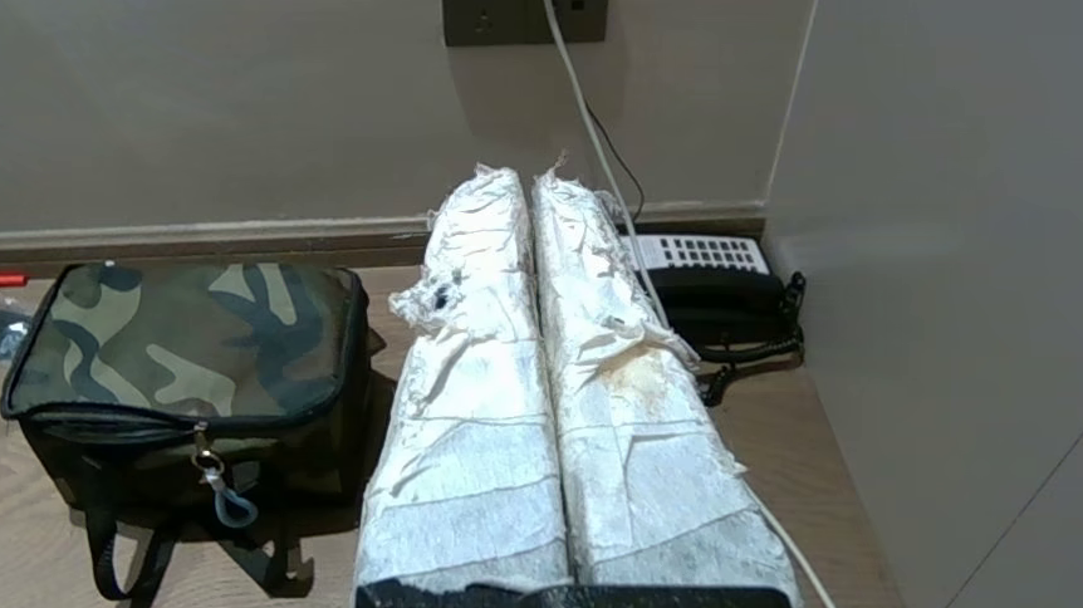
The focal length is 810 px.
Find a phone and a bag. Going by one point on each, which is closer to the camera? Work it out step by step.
Phone: at (730, 304), depth ≈ 95.2 cm
Bag: at (187, 376), depth ≈ 74.4 cm
Compare the depths: 74.4 < 95.2
Closer to the camera: bag
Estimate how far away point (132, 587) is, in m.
0.767
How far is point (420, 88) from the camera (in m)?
0.926
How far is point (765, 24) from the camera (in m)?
0.881
